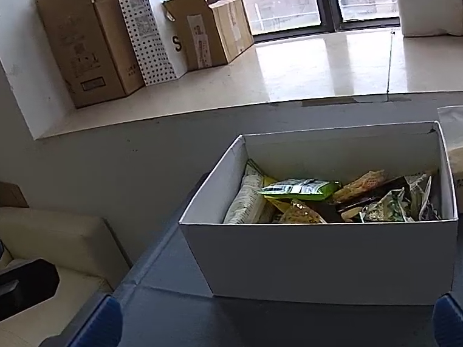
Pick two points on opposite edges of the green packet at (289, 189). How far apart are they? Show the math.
Actual span: about 9.4 cm
Edges: (259, 189), (337, 189)
Span in pixels = 337 - 259 = 78 px
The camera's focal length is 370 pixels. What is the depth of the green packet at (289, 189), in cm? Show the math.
Depth = focal length * actual span / span in pixels = 370 * 9.4 / 78 = 44.6 cm
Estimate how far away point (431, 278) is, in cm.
34.7
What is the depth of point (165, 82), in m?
0.952
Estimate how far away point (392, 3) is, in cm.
96.6
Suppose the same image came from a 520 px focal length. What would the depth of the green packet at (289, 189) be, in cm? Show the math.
Depth = focal length * actual span / span in pixels = 520 * 9.4 / 78 = 62.7 cm
